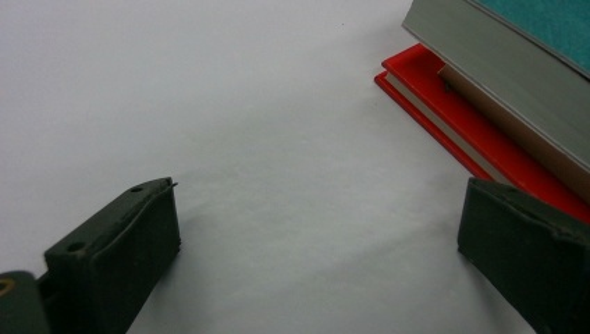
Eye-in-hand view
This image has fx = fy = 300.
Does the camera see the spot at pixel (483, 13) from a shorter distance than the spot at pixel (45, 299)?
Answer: No.
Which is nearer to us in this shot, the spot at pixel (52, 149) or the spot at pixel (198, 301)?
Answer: The spot at pixel (198, 301).
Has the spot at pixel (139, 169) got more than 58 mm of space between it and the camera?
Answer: Yes.
